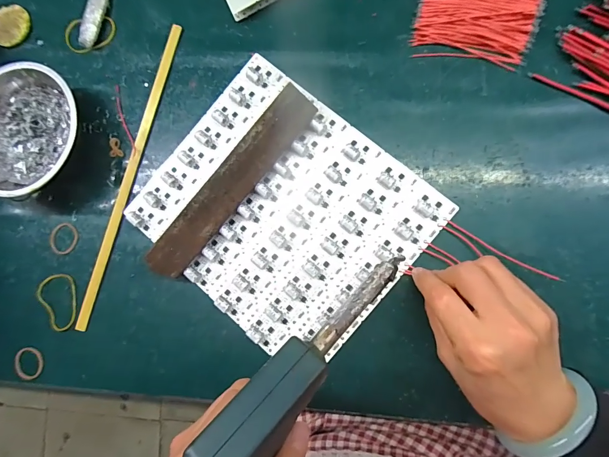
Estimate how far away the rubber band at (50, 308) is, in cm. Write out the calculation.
Edges: (57, 273), (57, 332)
Actual span ≈ 5.7 cm
Span in the image = 332 - 273 = 59 px
Focal length ≈ 340 px
Depth = focal length * actual span / span in the image = 340 * 5.7 / 59 = 32.8 cm
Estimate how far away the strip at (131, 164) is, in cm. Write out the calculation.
Edges: (177, 25), (79, 331)
Actual span ≈ 31.8 cm
Span in the image = sqrt((177 - 79)^2 + (331 - 25)^2) = 321 px
Depth = focal length * actual span / span in the image = 340 * 31.8 / 321 = 33.7 cm
